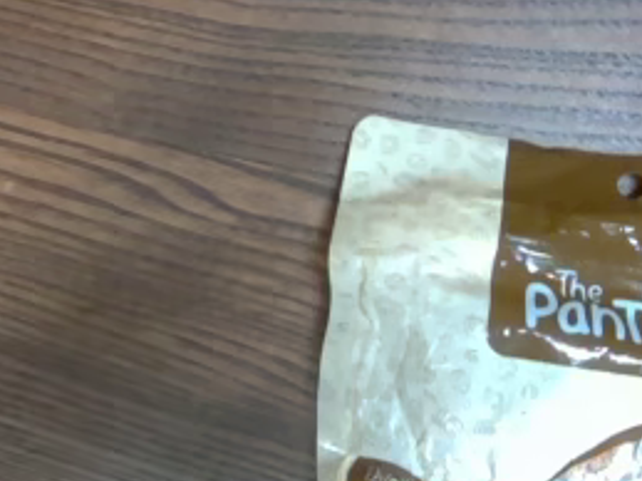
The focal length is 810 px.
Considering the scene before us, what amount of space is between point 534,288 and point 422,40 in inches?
3.14

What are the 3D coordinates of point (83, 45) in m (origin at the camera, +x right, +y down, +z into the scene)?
(-0.075, -0.061, 0.248)

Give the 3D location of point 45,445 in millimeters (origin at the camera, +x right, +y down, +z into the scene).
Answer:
(-90, 67, 251)

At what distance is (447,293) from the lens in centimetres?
22.2

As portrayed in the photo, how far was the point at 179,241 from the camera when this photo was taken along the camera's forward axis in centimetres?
24.9

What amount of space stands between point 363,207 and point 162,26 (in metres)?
0.084

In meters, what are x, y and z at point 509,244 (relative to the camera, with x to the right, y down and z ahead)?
(0.049, 0.001, 0.226)

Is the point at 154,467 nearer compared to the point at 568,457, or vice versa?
the point at 568,457

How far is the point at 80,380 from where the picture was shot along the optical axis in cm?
25.0

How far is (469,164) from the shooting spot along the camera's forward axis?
0.239 m

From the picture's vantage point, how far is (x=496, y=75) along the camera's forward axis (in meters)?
0.246

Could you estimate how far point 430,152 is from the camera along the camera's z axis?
242 millimetres

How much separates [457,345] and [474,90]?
3.01 inches

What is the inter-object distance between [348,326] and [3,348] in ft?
0.370

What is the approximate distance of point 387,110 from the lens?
247mm

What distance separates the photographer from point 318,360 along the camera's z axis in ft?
0.814

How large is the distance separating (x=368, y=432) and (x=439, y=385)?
0.088ft

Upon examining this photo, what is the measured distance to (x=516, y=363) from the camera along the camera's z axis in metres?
0.220

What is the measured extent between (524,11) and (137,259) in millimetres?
135

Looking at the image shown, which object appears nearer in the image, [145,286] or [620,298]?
[620,298]
